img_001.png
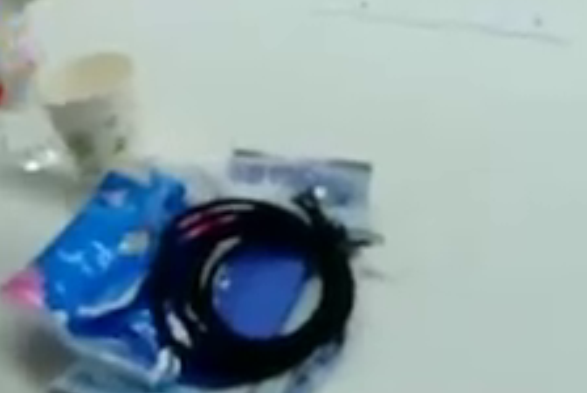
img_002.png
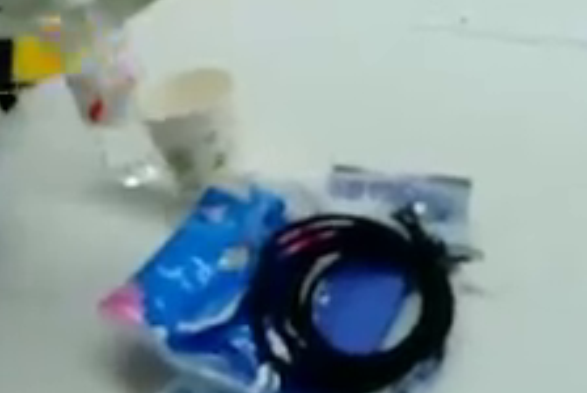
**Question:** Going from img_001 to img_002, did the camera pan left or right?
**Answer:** Left

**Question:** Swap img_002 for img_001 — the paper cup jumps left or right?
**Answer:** Left

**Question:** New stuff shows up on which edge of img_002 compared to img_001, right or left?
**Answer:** Left

